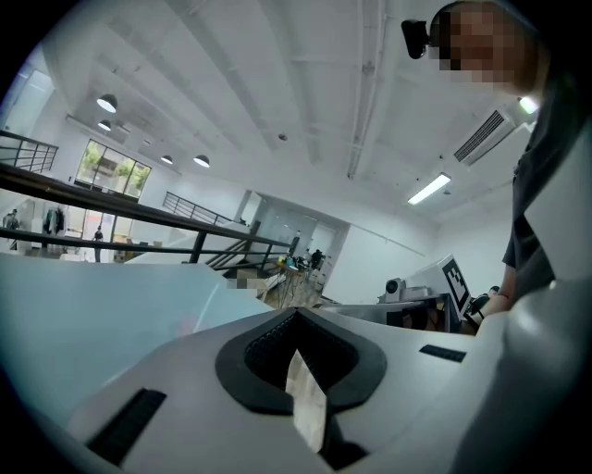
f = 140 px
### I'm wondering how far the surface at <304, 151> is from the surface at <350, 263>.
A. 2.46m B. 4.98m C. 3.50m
C. 3.50m

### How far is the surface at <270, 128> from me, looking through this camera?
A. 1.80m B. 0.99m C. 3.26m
C. 3.26m

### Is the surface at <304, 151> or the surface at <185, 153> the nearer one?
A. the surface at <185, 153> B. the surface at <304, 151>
B. the surface at <304, 151>

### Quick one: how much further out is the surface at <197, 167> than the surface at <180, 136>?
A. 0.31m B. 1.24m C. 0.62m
B. 1.24m

